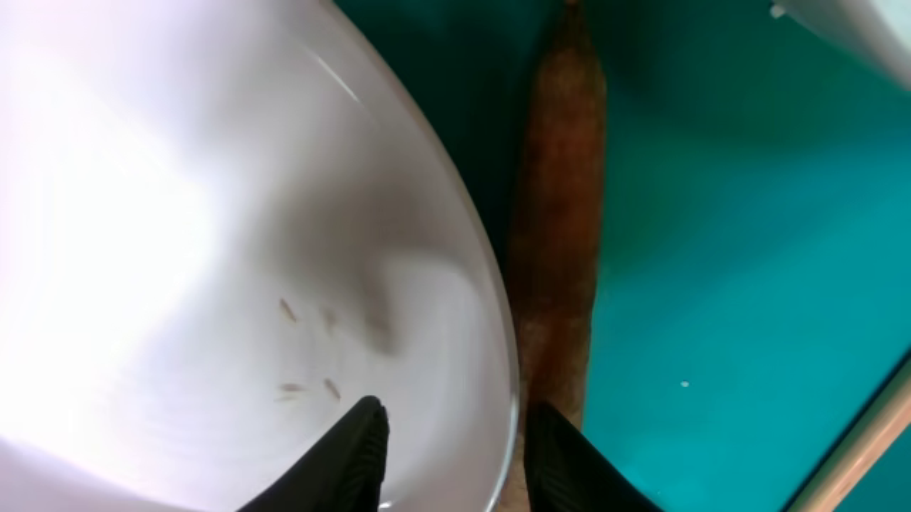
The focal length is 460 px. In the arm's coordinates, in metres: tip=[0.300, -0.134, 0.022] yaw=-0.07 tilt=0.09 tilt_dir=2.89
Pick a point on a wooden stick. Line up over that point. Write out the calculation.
Wooden stick: at (884, 421)
Where the gripper would land: (463, 346)
Gap right in the image ≈ 0.106 m
Gap up in the image ≈ -0.014 m
Image right, in the arm's axes = (cos(yaw), sin(yaw)) = (cos(-0.07), sin(-0.07)) = (0.998, -0.070)
Image up, in the arm's axes = (-sin(yaw), cos(yaw)) = (0.070, 0.998)
Move = gap right × image right + gap up × image up = 0.106 × (0.998, -0.070) + (-0.014) × (0.070, 0.998) = (0.105, -0.021) m
Goal = tip + move = (0.300, -0.134) + (0.105, -0.021) = (0.405, -0.155) m
Distance to move = √(0.105² + (-0.021)²) = 0.107 m
Lined up already (within 0.02 m)? 0.107 ≥ 0.02, so no
